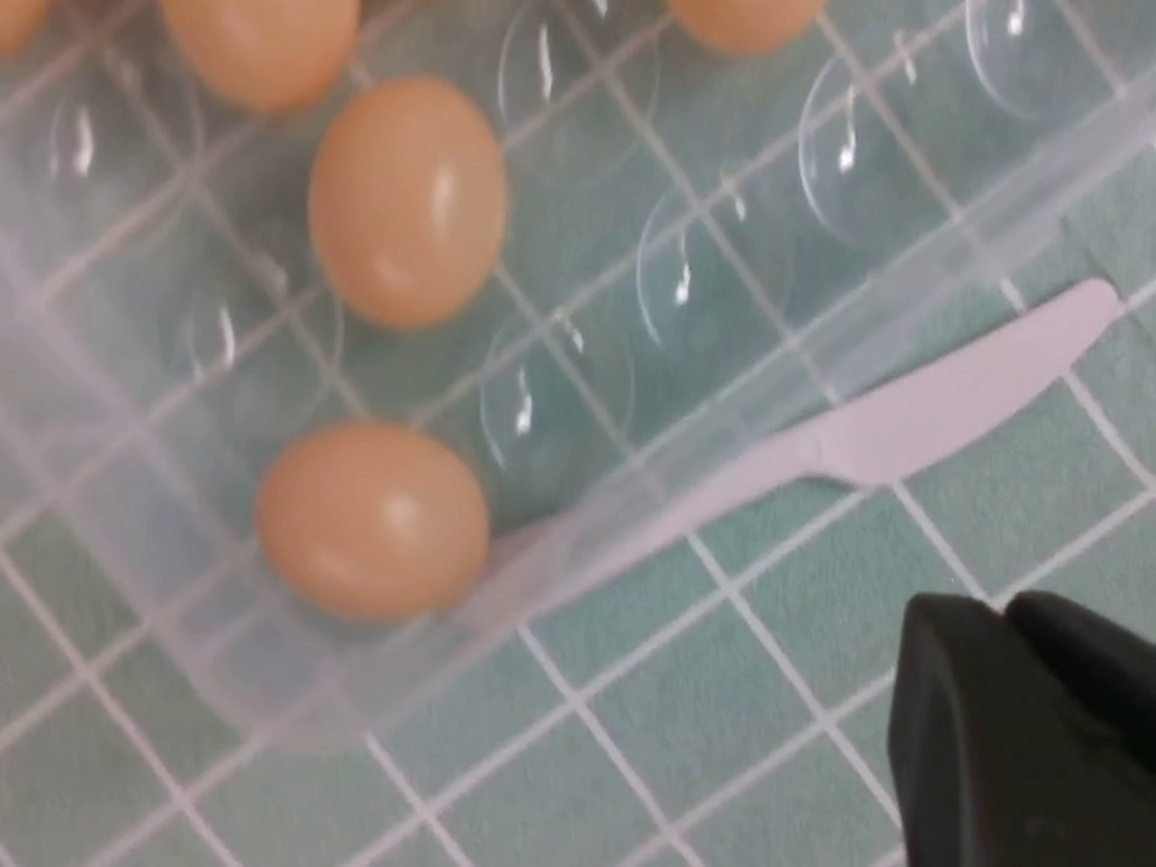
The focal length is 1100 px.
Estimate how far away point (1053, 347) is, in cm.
27.4
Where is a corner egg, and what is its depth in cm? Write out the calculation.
Position in the image: (374, 521)
Endpoints: (257, 522), (490, 522)
Size in pixels = 490 - 257 = 233 px
True size ≈ 5.3 cm
Depth = focal length · true size / size in pixels = 1100 · 5.3 / 233 = 25.0 cm
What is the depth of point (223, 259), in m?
0.281
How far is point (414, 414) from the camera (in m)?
0.284
